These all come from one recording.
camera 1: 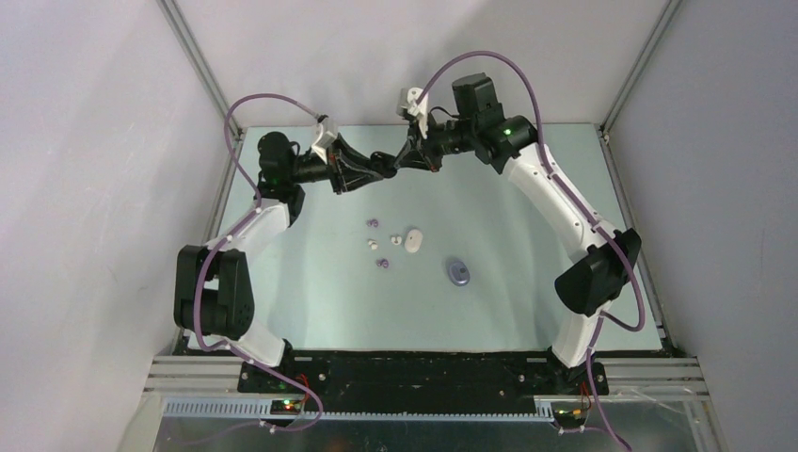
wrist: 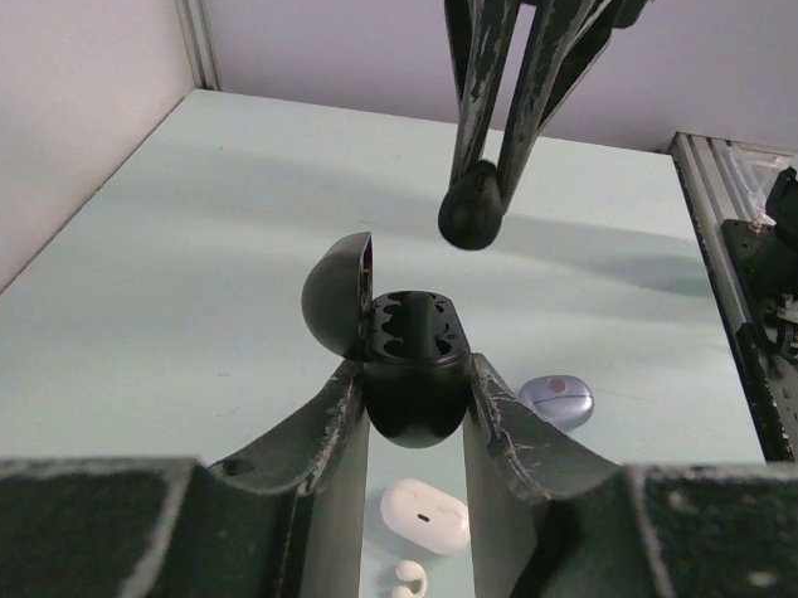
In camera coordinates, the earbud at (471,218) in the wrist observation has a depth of 135 millimeters.
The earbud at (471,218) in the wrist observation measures 15 millimeters across.
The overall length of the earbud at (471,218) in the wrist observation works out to 23 millimeters.
